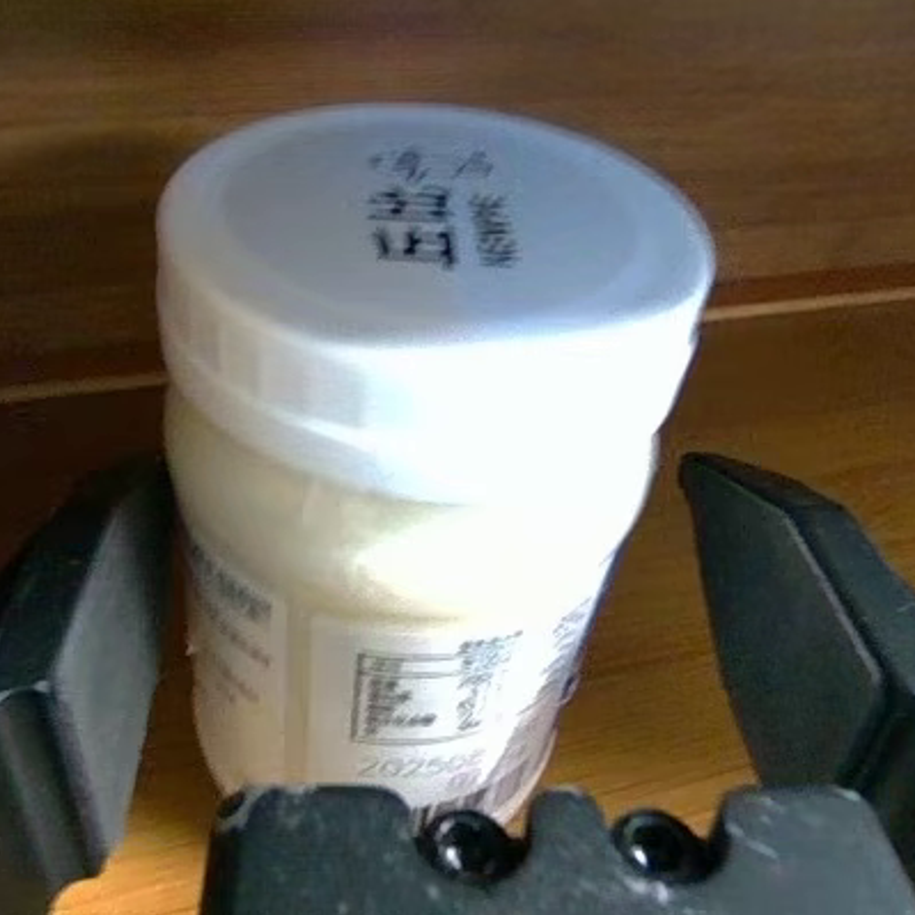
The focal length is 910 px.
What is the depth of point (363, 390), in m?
0.071
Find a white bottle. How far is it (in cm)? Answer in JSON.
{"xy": [429, 308], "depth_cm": 7.4}
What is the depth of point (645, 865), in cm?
6.2
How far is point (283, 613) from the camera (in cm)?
9.0
